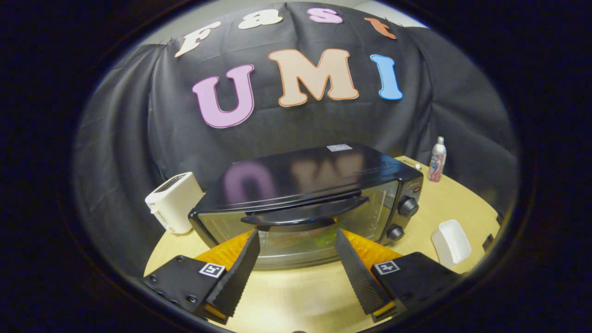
Q: Could you estimate how far pixel (x=218, y=215) is from the camera? (Unit: cm) A rough figure will do. Say it as you would aloud.
A: fifteen centimetres
Q: Could you estimate how far pixel (x=216, y=100) is from the camera? (Unit: cm) A rough figure will do. Say it as you would aloud.
A: fifty centimetres
Q: Could you estimate how far pixel (x=267, y=85) is from the camera? (Unit: cm) A rough figure will do. Say it as you would aloud.
A: fifty centimetres
Q: Could you estimate how far pixel (x=291, y=140) is from the camera? (Unit: cm) A rough figure will do. Say it as you would aloud.
A: sixty-two centimetres
Q: Could you estimate how far pixel (x=412, y=205) is from the camera? (Unit: cm) A rough figure will do. Say it as you would aloud.
A: seventeen centimetres
Q: Could you estimate how far pixel (x=346, y=240) is from the camera? (Unit: cm) A rough figure will do. Say it as you would aloud.
A: eleven centimetres
